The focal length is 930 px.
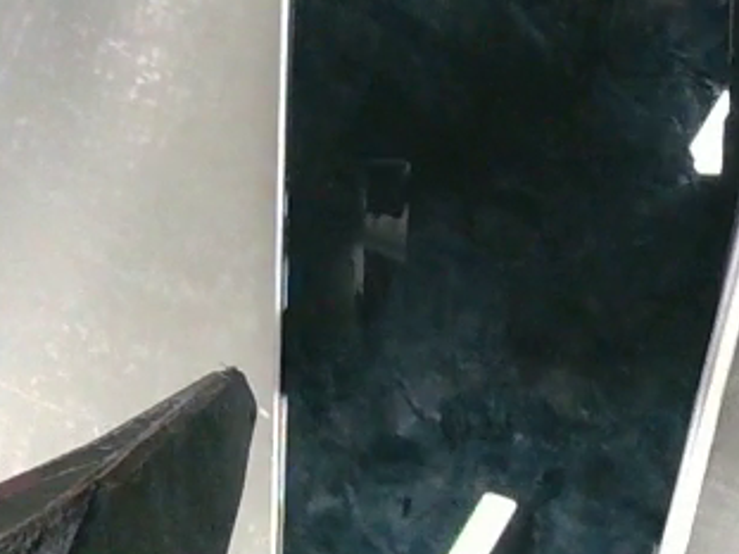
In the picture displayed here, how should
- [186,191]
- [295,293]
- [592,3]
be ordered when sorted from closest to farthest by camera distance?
[592,3], [295,293], [186,191]

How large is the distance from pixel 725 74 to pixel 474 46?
36 millimetres

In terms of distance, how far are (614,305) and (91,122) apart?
0.323 ft

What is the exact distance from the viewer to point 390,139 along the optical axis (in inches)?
5.47

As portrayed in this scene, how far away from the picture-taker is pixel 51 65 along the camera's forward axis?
17.3 cm

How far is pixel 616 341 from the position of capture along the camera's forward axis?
0.143 m

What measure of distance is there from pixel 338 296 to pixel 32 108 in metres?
0.070

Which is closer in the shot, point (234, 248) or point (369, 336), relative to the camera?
point (369, 336)

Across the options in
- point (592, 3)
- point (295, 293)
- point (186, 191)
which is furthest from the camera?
point (186, 191)

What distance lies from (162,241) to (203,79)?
0.032 m

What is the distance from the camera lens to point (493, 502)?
16.0cm

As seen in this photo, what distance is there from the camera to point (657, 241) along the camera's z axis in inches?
5.32

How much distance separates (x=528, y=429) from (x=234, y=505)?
1.88 inches

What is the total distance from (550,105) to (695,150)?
0.072ft

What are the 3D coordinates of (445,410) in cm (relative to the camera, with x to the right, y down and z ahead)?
(1.3, 2.2, 15.5)

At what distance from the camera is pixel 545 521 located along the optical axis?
159 mm

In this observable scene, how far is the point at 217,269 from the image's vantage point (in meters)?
0.179

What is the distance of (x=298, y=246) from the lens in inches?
5.87

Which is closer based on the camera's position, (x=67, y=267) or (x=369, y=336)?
(x=369, y=336)

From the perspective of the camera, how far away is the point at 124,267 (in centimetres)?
18.4

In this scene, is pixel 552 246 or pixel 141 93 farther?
pixel 141 93

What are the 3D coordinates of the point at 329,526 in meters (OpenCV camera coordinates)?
(-0.007, 0.044, 0.169)

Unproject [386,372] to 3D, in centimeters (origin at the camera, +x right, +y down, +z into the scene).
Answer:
(0.3, 1.6, 15.4)
